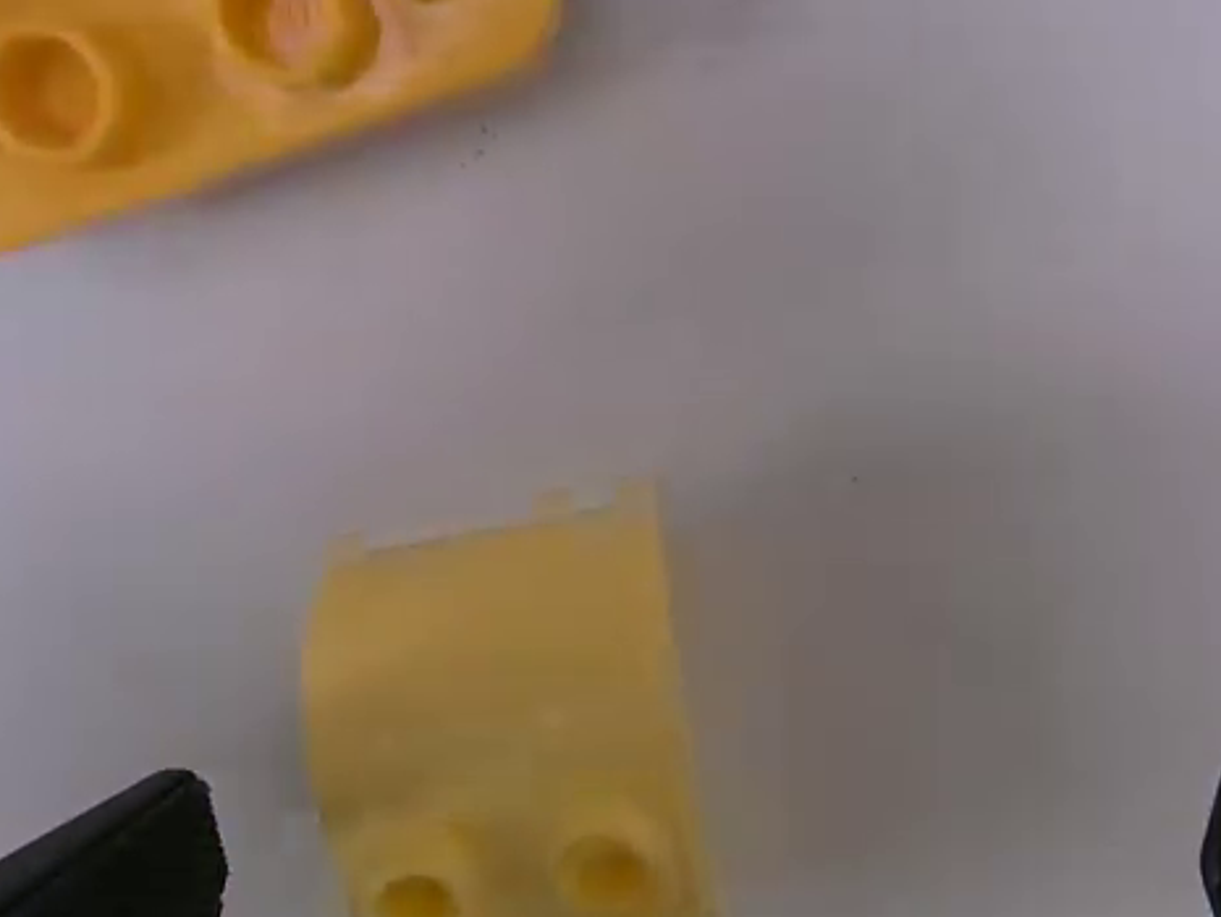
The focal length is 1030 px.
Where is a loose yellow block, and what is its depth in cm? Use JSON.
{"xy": [504, 711], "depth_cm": 8.3}
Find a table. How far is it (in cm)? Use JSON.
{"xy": [1015, 307], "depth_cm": 9.5}
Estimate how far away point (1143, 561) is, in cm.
10.4
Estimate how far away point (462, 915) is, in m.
0.085
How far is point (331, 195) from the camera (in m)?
0.089
